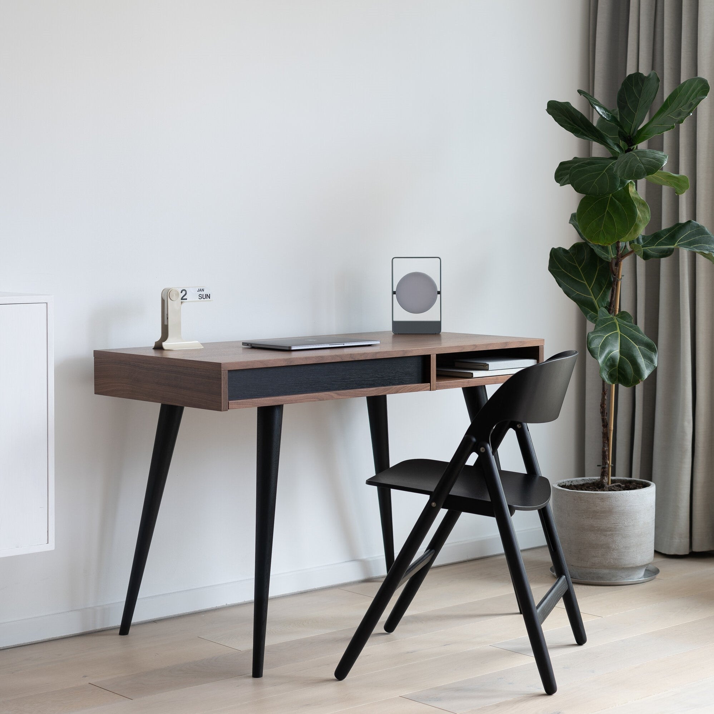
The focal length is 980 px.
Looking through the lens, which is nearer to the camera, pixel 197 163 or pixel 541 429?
pixel 197 163

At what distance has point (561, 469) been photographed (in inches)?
143

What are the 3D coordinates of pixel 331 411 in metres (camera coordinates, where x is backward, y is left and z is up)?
(-3.06, 0.08, -0.17)

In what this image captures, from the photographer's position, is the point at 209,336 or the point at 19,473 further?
the point at 209,336

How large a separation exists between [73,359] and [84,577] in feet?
1.92

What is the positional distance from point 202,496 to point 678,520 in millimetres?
1645

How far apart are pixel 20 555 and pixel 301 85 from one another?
1549 millimetres

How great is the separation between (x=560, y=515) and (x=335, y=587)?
774 mm

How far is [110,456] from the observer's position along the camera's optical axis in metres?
2.64

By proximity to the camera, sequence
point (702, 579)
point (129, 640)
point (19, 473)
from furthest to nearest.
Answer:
point (702, 579) → point (129, 640) → point (19, 473)

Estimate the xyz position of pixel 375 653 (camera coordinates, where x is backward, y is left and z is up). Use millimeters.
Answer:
(-2430, -47, -738)

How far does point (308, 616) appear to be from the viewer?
2732 mm

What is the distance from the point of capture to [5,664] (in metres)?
2.37

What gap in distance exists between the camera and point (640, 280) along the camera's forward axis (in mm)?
3447

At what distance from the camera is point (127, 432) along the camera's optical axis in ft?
8.75

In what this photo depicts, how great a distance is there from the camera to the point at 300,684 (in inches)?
88.0

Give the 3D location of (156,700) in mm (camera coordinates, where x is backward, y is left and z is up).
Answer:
(-2141, 440, -755)

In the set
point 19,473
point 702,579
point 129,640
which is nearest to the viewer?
point 19,473

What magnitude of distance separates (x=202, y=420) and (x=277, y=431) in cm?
57

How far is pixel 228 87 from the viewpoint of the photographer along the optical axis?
9.09ft

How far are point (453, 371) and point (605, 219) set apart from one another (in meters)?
0.68

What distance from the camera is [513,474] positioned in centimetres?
249

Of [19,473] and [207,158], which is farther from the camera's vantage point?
[207,158]
